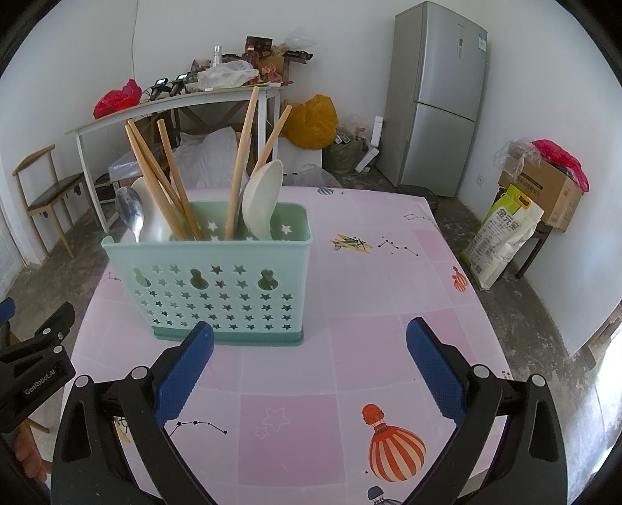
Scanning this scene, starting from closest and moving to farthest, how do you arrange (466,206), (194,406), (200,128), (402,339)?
(194,406) → (402,339) → (200,128) → (466,206)

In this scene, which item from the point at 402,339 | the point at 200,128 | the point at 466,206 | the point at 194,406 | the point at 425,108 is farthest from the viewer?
the point at 466,206

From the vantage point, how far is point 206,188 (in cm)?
142.2

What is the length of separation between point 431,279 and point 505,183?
1167mm

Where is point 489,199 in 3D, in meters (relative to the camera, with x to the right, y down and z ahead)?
(1.411, -0.449, 1.423)

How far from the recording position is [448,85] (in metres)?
1.157

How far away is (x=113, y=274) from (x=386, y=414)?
438 mm

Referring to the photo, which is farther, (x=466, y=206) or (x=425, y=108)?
(x=466, y=206)

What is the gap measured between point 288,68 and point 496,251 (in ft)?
6.524

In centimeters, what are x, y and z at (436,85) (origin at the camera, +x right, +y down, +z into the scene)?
(90.3, -120.3, 117.4)

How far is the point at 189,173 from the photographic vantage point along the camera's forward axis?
129.0cm

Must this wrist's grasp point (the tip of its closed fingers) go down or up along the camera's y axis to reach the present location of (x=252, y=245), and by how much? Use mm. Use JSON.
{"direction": "up", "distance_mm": 44}

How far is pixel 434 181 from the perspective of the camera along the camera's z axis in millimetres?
1678

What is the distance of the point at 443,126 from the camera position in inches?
53.87

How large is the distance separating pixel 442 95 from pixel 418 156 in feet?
1.754

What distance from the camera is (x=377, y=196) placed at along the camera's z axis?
56.1 centimetres

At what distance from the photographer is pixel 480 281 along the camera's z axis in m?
0.986

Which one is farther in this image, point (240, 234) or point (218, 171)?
point (218, 171)

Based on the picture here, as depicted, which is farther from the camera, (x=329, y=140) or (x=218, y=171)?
(x=329, y=140)

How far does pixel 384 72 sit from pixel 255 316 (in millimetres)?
2267

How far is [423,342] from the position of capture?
0.280 feet

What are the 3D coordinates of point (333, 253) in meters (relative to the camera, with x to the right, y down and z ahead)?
(0.041, -0.005, 0.383)

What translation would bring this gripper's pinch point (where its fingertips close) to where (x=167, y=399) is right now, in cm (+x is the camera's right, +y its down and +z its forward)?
(-4.6, 0.9, -7.3)

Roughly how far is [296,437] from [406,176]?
1833 mm

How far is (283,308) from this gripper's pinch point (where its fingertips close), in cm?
9.2

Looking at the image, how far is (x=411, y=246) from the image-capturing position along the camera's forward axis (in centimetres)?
41.4

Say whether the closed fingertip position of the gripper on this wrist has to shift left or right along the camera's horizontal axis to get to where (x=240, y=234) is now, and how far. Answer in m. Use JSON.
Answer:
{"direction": "left", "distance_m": 0.059}
